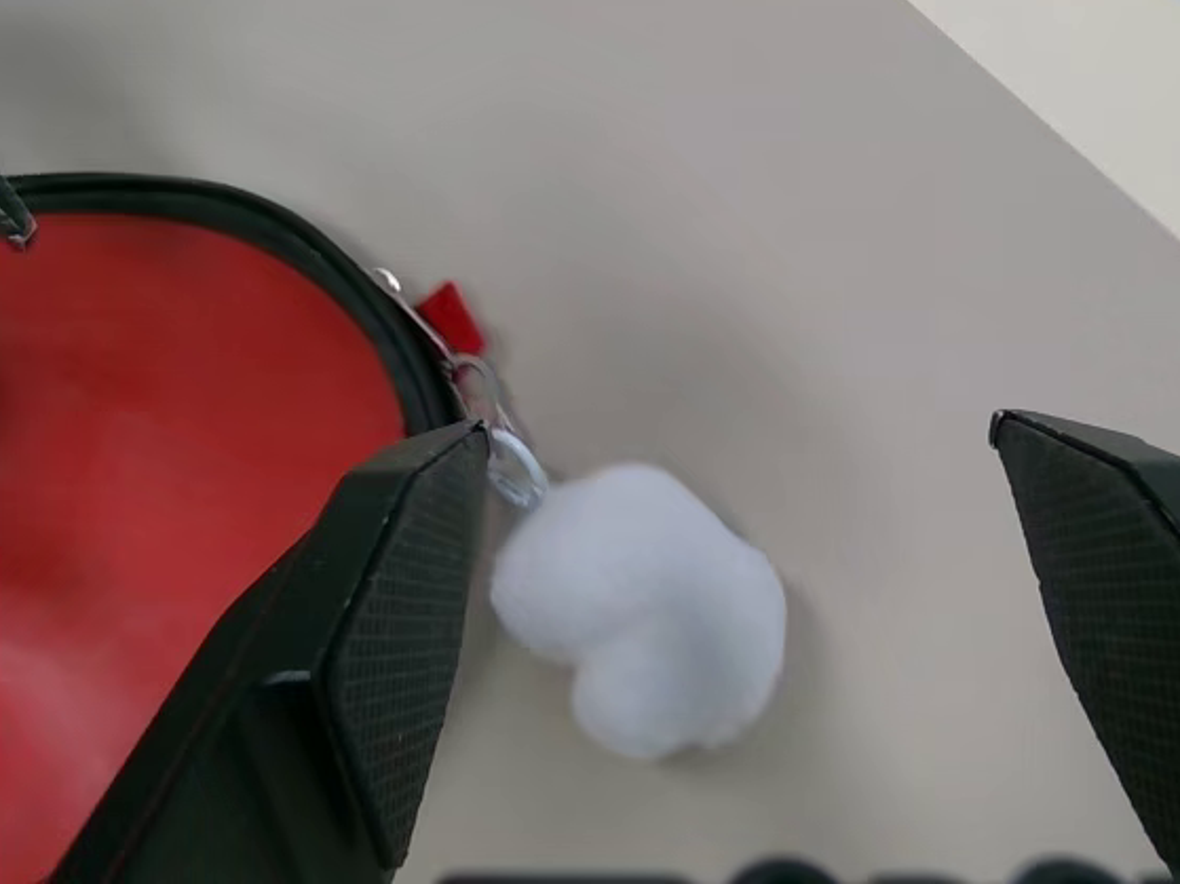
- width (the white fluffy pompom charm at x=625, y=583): 7 cm.
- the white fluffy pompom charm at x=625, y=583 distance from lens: 20 cm.
